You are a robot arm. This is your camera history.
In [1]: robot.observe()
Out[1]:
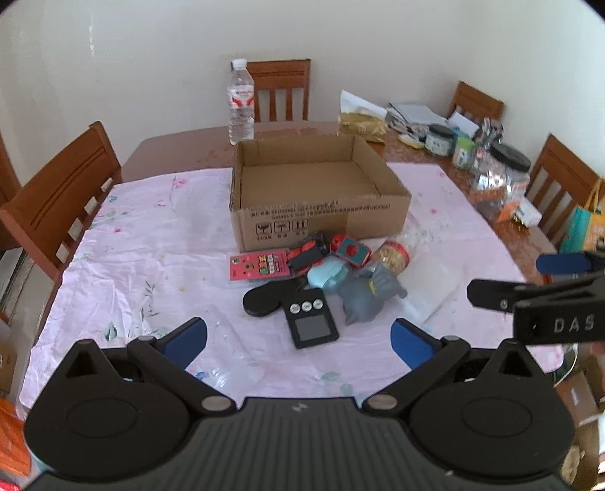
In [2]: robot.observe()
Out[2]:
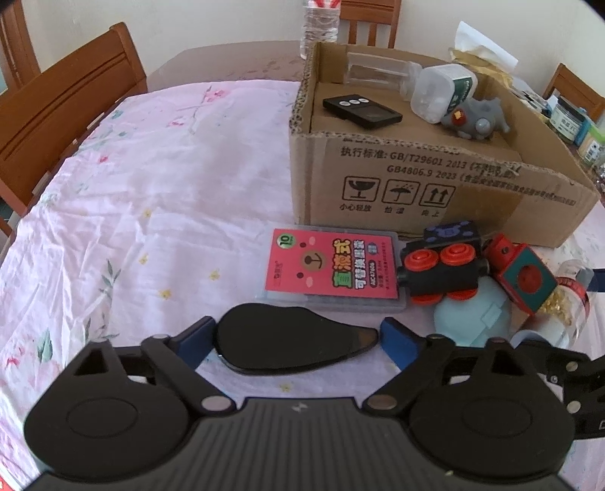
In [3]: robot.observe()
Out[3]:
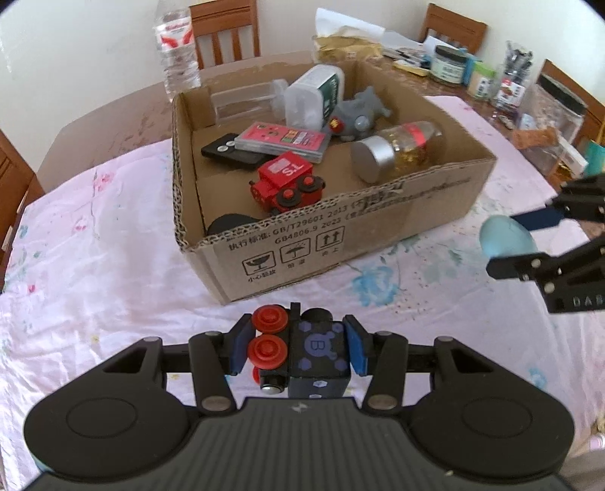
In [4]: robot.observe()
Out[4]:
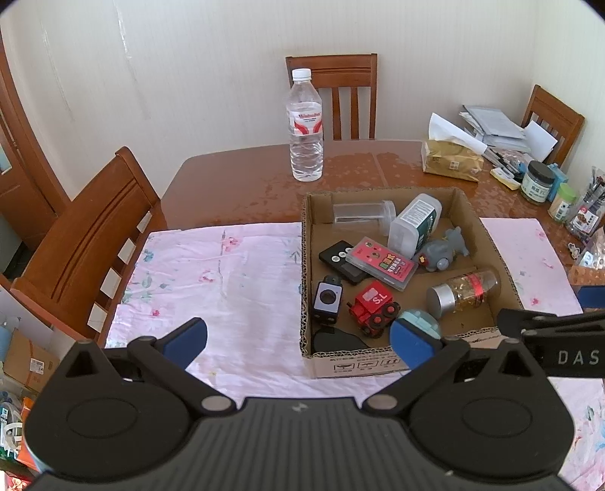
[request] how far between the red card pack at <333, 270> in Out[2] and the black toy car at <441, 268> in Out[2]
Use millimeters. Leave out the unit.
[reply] 62
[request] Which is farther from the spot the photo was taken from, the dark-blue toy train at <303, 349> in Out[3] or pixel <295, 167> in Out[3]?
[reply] pixel <295, 167> in Out[3]
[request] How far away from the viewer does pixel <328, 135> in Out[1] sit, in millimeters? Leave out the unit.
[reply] 536
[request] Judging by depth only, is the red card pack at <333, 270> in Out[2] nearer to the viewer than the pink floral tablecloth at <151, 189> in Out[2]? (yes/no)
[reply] Yes.
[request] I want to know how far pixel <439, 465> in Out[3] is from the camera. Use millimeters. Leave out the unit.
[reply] 37
